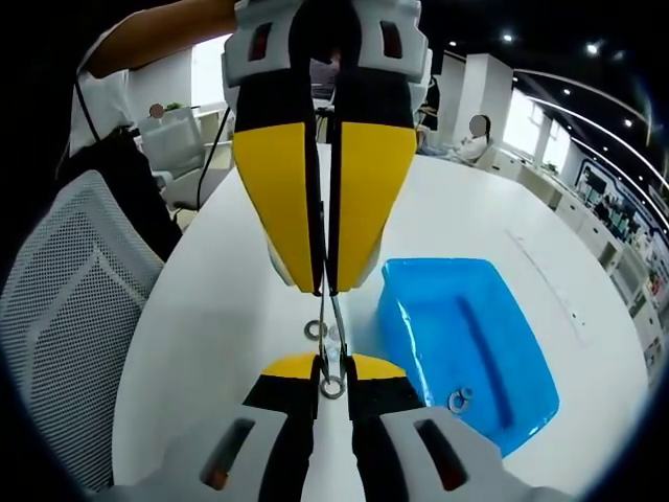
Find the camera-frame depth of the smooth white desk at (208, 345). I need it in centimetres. Approximately 15.2 centimetres
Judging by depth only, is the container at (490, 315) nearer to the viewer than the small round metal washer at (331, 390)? No
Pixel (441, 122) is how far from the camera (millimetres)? Approximately 3411 millimetres
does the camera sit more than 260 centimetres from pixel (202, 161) No
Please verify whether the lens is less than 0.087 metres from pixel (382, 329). No
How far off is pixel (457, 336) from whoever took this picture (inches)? Approximately 7.0 inches
